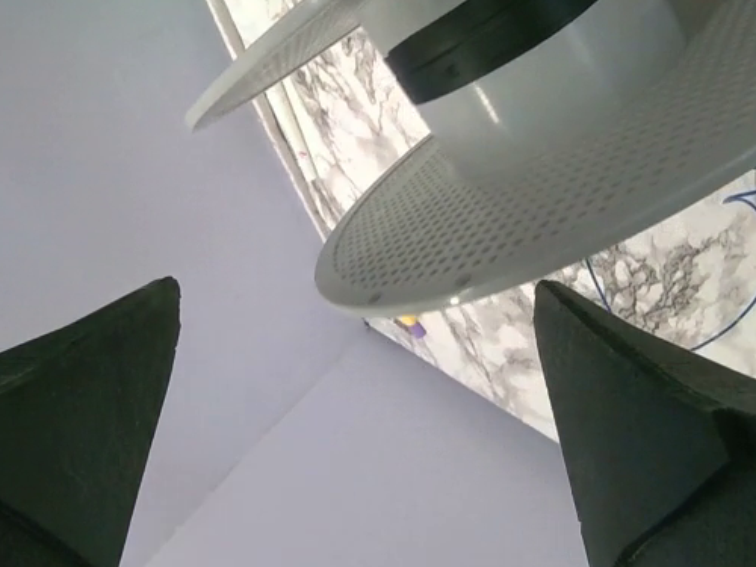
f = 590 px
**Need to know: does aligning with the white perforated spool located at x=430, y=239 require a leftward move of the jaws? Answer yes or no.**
No.

